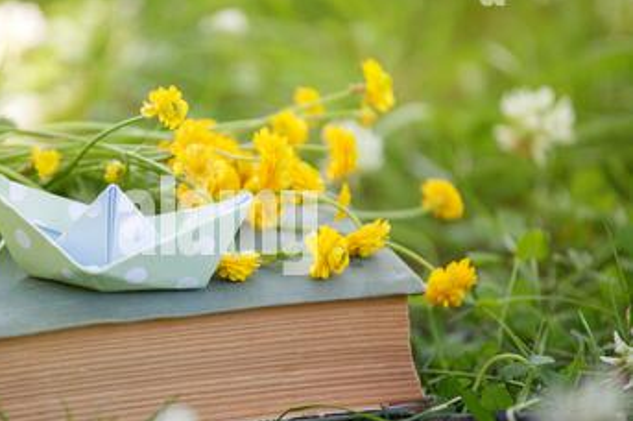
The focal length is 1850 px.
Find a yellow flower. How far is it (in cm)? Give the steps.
Location: (272, 161)
Opposite edges: (270, 189), (272, 132)
Size in pixels = sqrt((272 - 270)^2 + (189 - 132)^2) = 57 px
Actual size: about 2.1 cm
Depth = focal length * actual size / size in pixels = 1850 * 2.1 / 57 = 68.2 cm
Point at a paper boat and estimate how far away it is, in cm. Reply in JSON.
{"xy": [109, 235], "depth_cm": 63.8}
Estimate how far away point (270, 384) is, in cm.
64.0
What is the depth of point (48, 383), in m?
0.619
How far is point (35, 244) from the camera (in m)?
0.630
